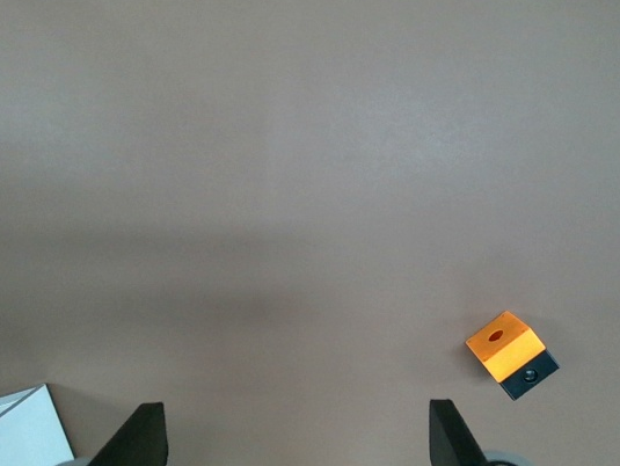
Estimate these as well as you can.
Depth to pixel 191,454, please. 64.2 cm
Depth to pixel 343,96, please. 56.9 cm
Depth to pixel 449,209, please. 58.2 cm
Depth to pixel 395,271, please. 59.6 cm
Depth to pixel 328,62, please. 56.4 cm
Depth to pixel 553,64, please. 55.2 cm
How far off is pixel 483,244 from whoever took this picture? 58.6 cm
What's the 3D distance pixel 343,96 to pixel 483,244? 26.5 cm
